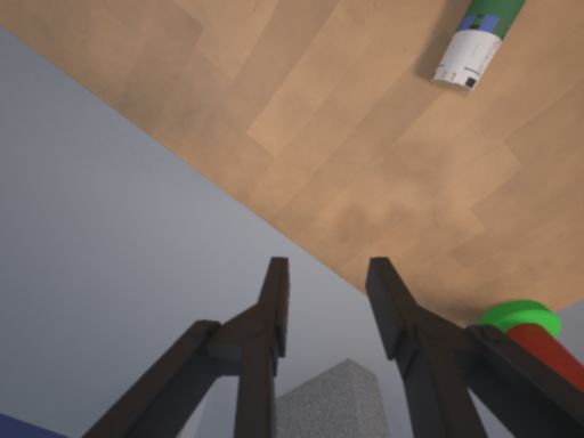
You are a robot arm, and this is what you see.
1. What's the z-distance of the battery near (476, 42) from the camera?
16.3 cm
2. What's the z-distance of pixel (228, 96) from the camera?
22.1 cm
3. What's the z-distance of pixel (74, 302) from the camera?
142.9 cm
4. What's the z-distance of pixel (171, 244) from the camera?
115.1 cm
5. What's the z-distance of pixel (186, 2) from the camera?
19.0 cm
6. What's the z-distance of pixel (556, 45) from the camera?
18.4 cm
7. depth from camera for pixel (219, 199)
100.9 cm
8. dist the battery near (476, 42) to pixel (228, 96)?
20.5 cm
